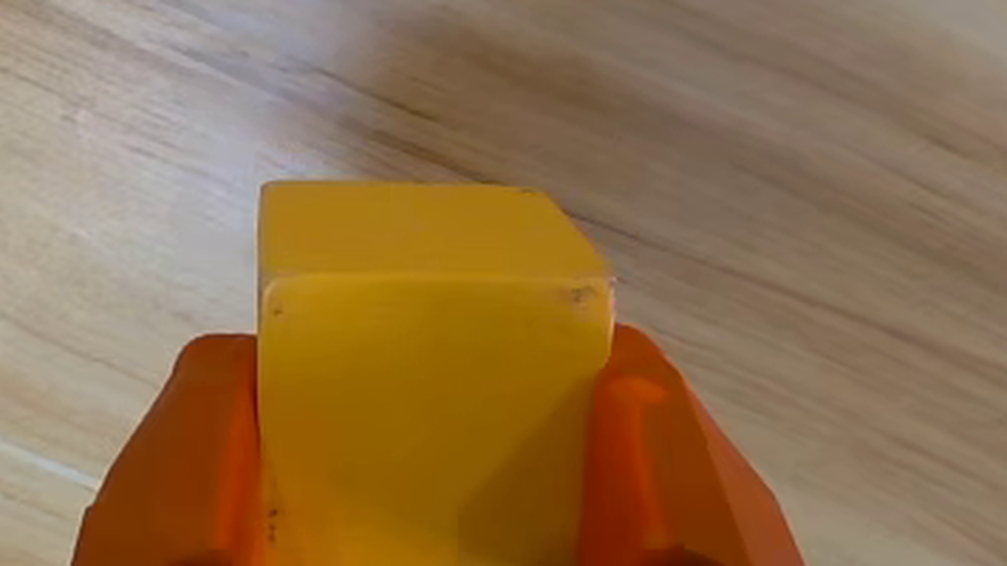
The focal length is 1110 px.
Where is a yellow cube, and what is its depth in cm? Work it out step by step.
Location: (434, 312)
Opposite edges: (258, 389), (589, 389)
Apparent size = 589 - 258 = 331 px
Actual size ≈ 3.8 cm
Distance from the camera = focal length × actual size / apparent size = 1110 × 3.8 / 331 = 12.7 cm
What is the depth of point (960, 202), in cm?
20.8
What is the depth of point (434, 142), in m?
0.211
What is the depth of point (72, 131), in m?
0.215
